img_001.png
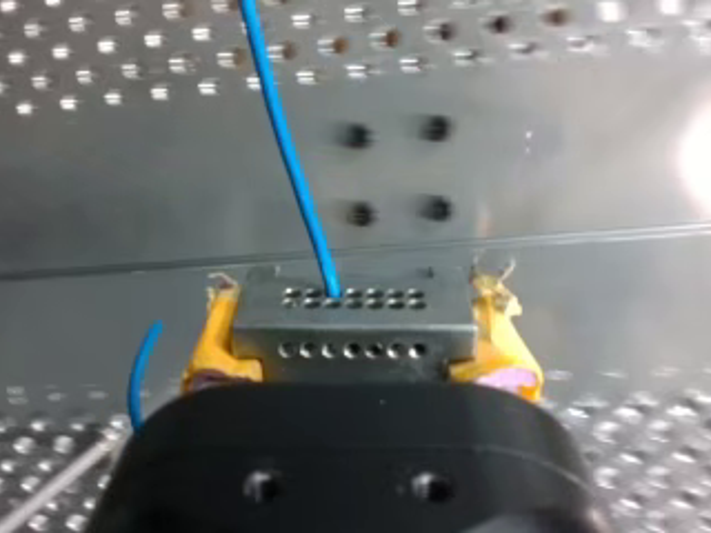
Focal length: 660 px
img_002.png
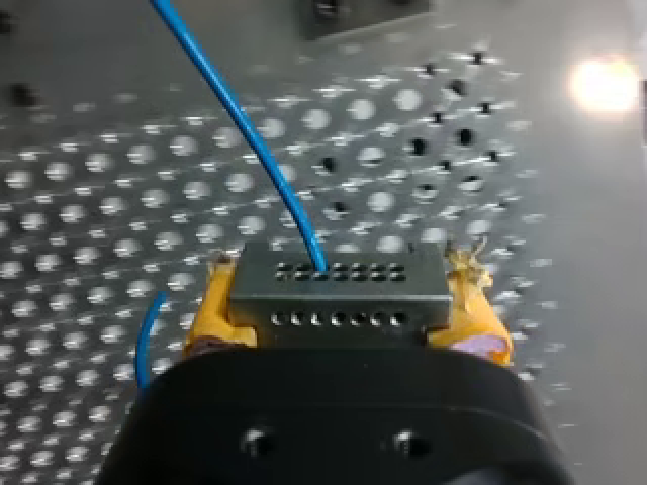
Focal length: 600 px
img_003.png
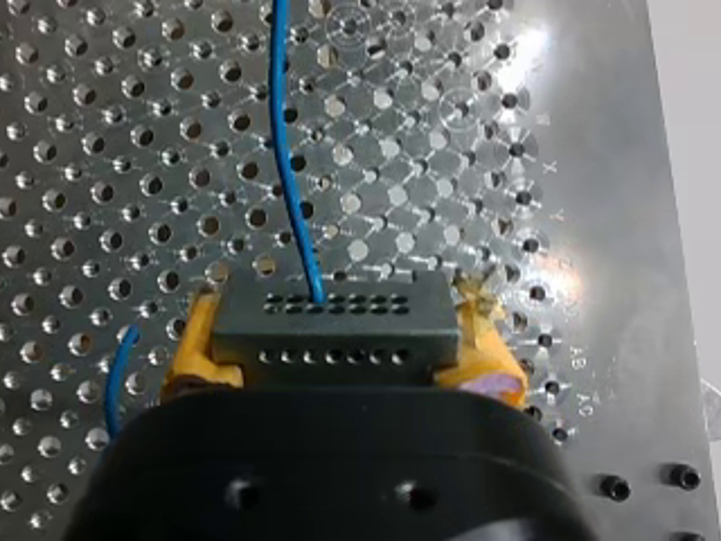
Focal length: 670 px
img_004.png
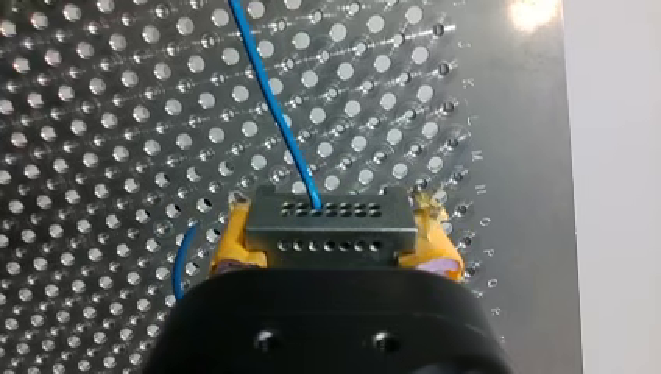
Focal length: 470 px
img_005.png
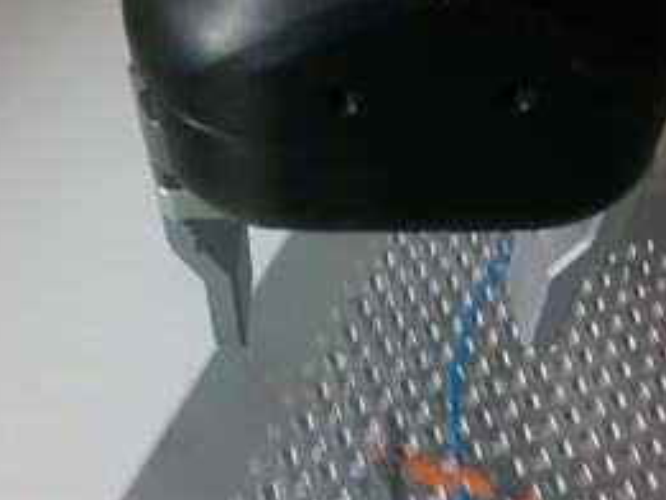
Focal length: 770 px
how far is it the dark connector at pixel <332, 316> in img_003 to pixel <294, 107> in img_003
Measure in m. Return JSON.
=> {"estimate_m": 0.179}
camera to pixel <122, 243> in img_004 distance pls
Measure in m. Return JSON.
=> {"estimate_m": 0.301}
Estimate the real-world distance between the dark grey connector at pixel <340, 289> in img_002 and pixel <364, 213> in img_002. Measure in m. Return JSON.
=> {"estimate_m": 0.152}
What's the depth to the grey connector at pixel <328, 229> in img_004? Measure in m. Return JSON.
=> {"estimate_m": 0.118}
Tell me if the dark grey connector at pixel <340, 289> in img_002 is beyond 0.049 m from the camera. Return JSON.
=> {"estimate": true}
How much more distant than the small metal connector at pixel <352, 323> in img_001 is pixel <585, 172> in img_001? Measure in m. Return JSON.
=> {"estimate_m": 0.133}
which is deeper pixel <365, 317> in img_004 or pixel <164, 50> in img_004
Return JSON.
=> {"estimate": "pixel <164, 50> in img_004"}
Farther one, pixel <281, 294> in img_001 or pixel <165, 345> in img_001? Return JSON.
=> {"estimate": "pixel <165, 345> in img_001"}
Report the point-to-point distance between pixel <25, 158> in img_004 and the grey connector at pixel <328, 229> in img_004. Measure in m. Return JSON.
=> {"estimate_m": 0.253}
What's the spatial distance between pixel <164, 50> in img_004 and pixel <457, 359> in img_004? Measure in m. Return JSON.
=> {"estimate_m": 0.243}
